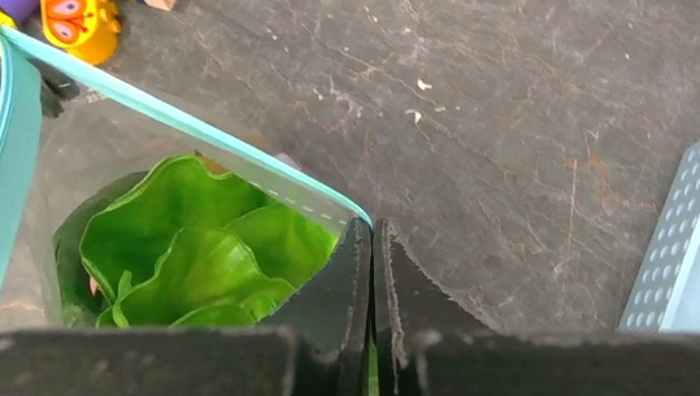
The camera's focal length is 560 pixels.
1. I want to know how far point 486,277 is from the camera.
14.9 in.
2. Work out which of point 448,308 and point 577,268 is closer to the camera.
Point 448,308, it seems.
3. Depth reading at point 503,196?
Depth: 15.2 in.
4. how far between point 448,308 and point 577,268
roughly 12.6 in
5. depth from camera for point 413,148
It's 15.7 in away.
